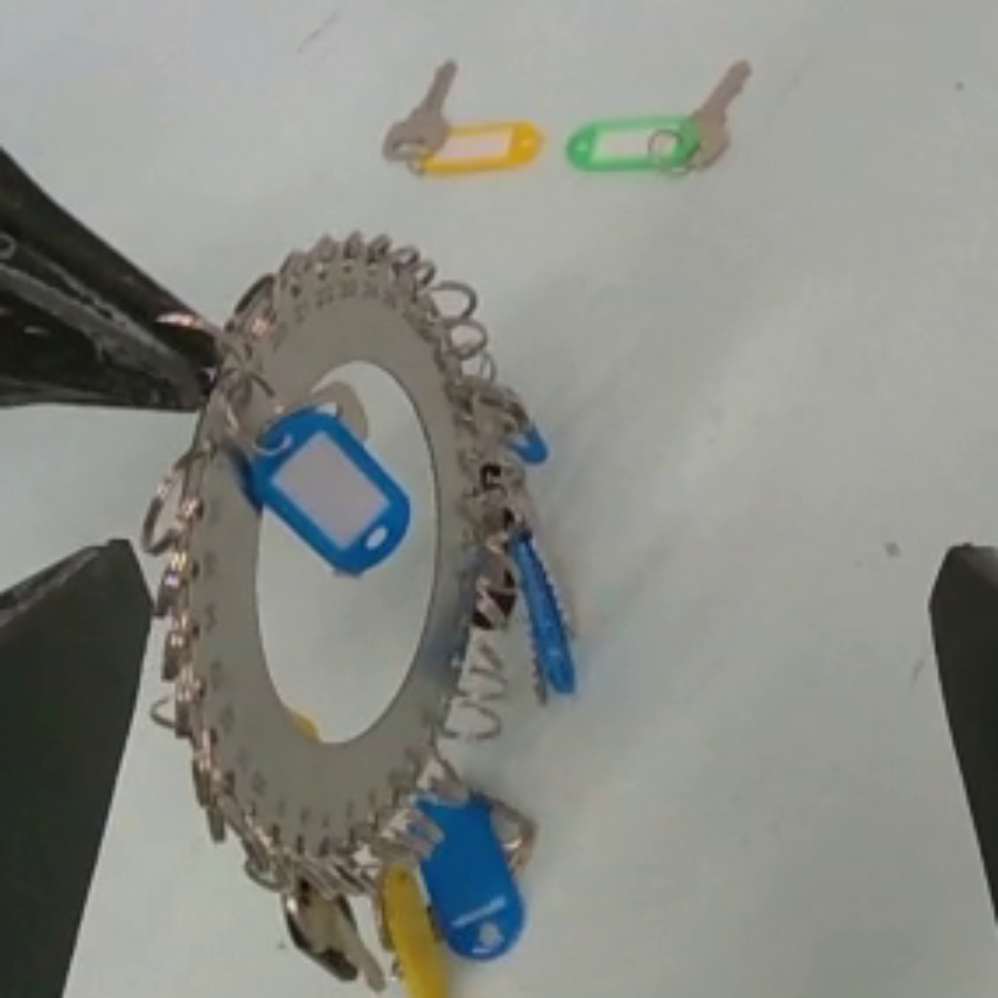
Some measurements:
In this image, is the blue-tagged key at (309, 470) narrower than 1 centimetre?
no

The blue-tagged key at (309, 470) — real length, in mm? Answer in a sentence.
Along its longest axis, the blue-tagged key at (309, 470) measures 37 millimetres.

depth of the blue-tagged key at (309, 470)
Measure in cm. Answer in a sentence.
The distance between the lens and the blue-tagged key at (309, 470) is 27.7 centimetres.

